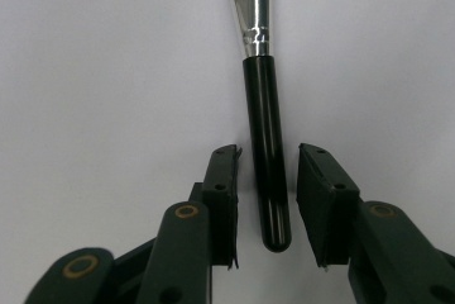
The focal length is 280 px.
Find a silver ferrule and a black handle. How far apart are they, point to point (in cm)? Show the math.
Silver ferrule: pixel (255, 33), depth ≈ 10.0 cm
Black handle: pixel (259, 70), depth ≈ 10.0 cm
Offset in the image plane ≈ 1.4 cm
Depth offset = 10.0 - 10.0 = 0.0 cm
Straight-line distance = √(offset in the image plane² + depth offset²) = √(1.4² + 0.0²) = 1.4 cm
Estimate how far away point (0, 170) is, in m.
0.123
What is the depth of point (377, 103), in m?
0.106
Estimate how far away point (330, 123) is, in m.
0.108
